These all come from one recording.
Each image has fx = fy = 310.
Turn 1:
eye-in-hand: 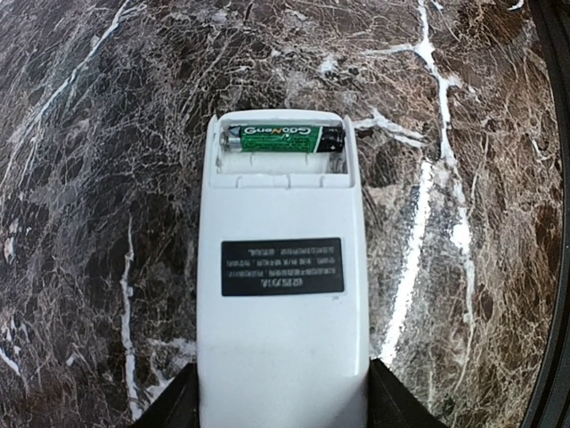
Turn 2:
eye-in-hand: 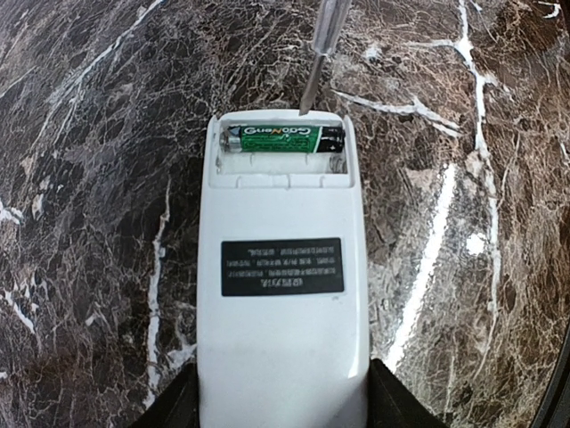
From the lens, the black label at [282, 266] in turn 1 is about 9 cm away.
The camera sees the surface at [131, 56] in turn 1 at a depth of 16 cm.
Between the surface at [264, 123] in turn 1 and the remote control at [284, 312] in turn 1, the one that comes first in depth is the remote control at [284, 312] in turn 1.
